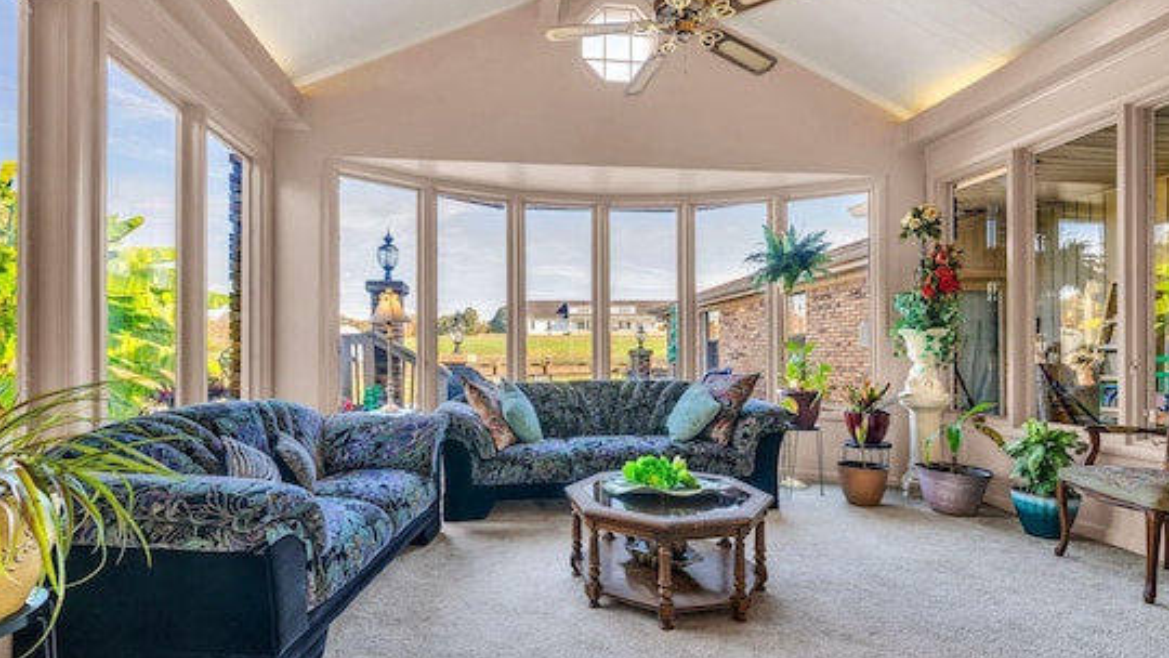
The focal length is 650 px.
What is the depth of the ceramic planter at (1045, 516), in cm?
369.5
